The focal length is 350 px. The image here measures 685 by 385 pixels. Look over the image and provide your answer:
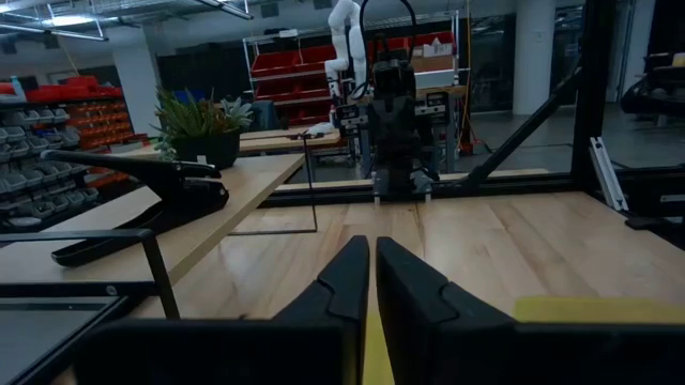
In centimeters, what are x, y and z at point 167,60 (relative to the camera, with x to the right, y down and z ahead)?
(-234.1, -178.8, 453.3)

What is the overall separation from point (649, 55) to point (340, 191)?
5.330 metres

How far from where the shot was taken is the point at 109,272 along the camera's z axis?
241 millimetres

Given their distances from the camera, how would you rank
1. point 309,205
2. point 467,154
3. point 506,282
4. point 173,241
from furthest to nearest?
1. point 467,154
2. point 309,205
3. point 506,282
4. point 173,241

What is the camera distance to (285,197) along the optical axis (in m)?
0.812

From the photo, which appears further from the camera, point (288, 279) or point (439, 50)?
point (439, 50)

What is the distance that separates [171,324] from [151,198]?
42.6 centimetres

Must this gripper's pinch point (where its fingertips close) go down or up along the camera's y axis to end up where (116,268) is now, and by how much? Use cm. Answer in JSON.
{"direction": "down", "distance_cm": 3.3}

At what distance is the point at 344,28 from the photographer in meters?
2.272

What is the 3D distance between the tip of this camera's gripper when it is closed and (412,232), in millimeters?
499

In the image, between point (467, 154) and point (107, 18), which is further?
point (107, 18)

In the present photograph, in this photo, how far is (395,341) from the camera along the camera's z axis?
83 millimetres

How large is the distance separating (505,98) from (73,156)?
16.461ft

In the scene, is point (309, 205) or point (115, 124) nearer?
point (309, 205)

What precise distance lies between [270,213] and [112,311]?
1.233 ft

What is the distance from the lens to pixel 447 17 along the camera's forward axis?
12.347ft

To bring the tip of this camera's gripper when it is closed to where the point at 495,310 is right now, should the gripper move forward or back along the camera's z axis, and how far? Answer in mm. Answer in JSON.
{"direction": "back", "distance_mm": 47}

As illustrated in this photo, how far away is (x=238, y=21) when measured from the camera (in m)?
4.474

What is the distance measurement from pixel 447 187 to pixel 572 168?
24.9 centimetres

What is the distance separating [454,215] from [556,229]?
16.7cm

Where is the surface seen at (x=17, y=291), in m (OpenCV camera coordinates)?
(-0.228, 0.067, 0.239)

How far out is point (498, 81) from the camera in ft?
14.739

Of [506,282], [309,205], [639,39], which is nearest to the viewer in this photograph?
[506,282]

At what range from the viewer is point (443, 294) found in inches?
2.66

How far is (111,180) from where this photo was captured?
4252 mm

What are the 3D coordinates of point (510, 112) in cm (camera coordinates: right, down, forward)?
(220.5, -111.0, 460.6)

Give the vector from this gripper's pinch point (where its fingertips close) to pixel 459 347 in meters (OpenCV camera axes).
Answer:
(0.006, 0.002, -0.061)
